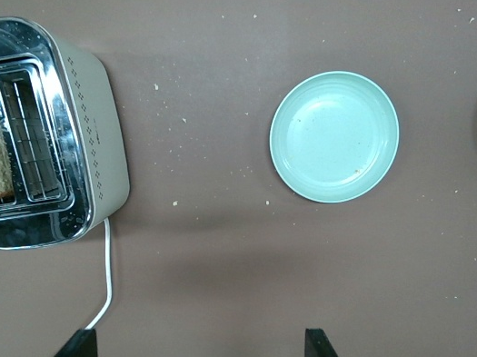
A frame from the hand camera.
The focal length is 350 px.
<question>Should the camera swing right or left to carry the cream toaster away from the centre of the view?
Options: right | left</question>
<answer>right</answer>
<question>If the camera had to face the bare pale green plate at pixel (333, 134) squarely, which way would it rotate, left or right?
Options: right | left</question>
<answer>right</answer>
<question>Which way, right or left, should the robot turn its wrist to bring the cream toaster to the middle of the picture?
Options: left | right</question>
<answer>left</answer>
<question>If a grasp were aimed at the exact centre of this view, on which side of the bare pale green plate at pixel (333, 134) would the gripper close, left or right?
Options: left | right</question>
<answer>left</answer>
